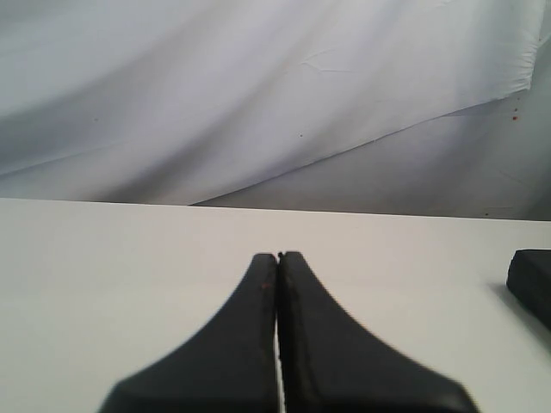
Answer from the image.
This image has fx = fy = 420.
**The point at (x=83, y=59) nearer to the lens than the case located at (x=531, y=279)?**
no

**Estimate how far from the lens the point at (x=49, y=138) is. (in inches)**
30.3 inches

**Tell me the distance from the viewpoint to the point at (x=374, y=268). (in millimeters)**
579 millimeters

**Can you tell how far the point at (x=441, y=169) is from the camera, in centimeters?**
98.9 centimeters

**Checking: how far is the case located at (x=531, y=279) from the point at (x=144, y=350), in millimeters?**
424 millimeters

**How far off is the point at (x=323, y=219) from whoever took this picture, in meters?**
0.710 meters

